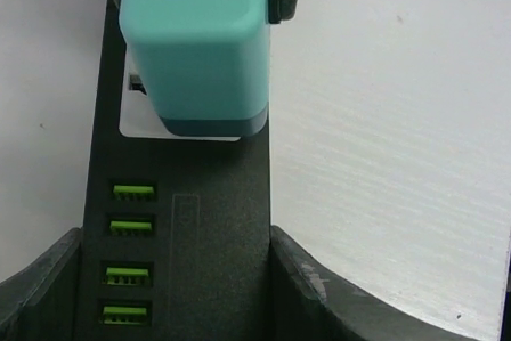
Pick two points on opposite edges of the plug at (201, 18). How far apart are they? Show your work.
Actual size ≈ 2.6 cm
Opposite edges: (119, 18), (267, 18)
Apparent size = 267 − 119 = 148 px
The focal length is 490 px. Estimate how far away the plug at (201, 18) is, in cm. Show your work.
Depth = focal length × actual size ÷ apparent size = 490 × 2.6 ÷ 148 = 8.6 cm
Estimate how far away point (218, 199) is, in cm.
12.8
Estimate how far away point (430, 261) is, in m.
0.156
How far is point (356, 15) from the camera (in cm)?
19.3
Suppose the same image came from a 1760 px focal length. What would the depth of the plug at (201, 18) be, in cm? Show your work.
Depth = focal length × actual size ÷ apparent size = 1760 × 2.6 ÷ 148 = 30.9 cm
